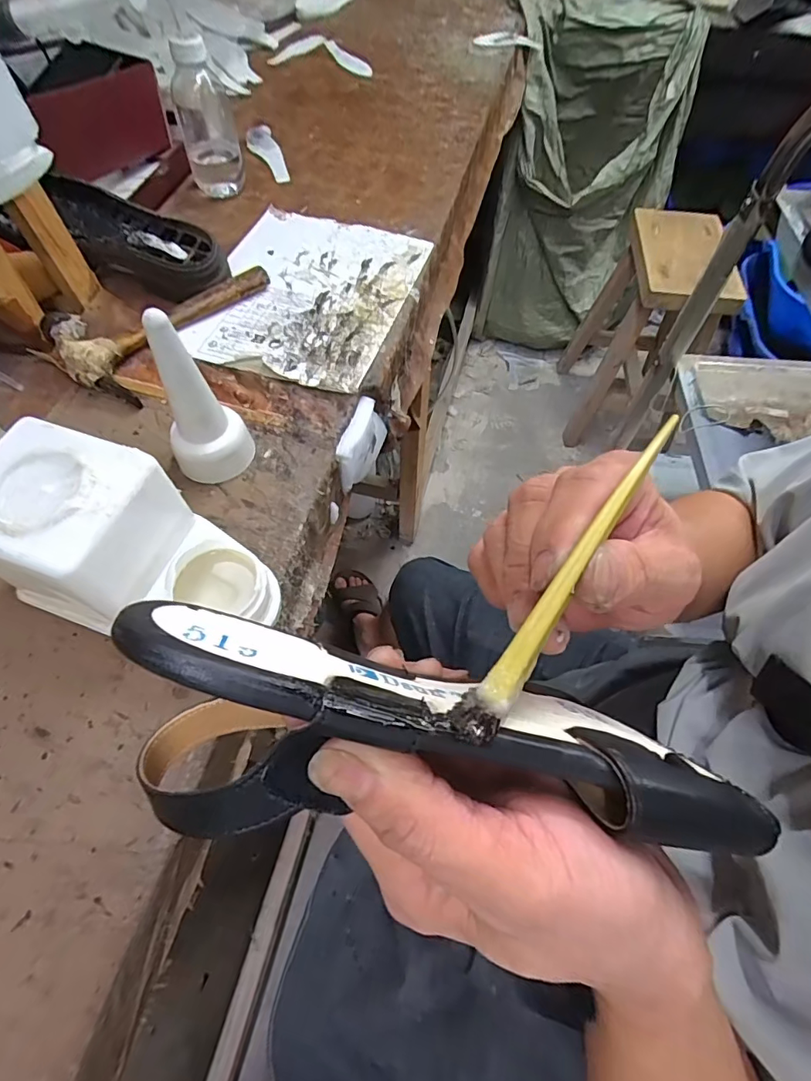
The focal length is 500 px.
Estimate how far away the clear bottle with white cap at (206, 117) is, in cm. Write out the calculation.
Edges: (182, 36), (227, 199)
Physical size across the view ~ 22.4 cm
Size in the image = sqrt((227 - 182)**2 + (199 - 36)**2) = 169 px
Distance from the camera = focal length * physical size / size in the image = 500 * 22.4 / 169 = 66.3 cm
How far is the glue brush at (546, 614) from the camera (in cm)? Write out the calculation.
Edges: (680, 418), (453, 728)
Physical size across the view ~ 11.6 cm
Size in the image = sqrt((680 - 453)**2 + (728 - 418)**2) = 384 px
Distance from the camera = focal length * physical size / size in the image = 500 * 11.6 / 384 = 15.1 cm
